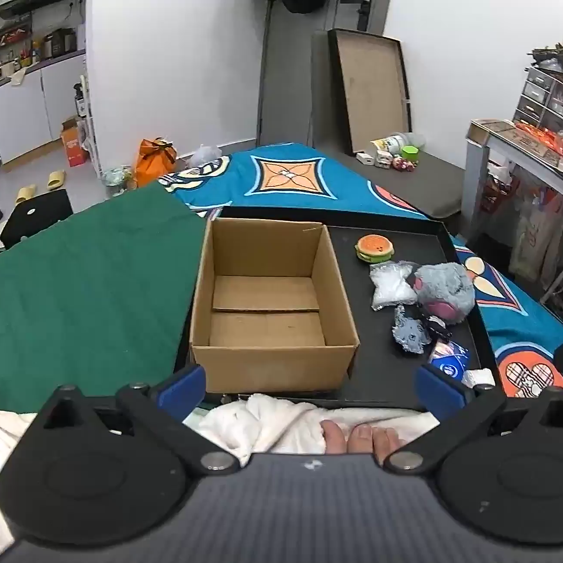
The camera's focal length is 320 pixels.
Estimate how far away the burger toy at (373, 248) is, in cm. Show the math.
True size: about 6.5 cm
Endpoints: (355, 251), (393, 245)
Size in the image = sqrt((393 - 355)^2 + (251 - 245)^2) = 38 px
Distance = focal length * true size / size in the image = 320 * 6.5 / 38 = 54.7 cm
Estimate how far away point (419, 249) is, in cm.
56.9
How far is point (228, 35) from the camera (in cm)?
125.0
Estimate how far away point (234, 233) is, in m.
0.42
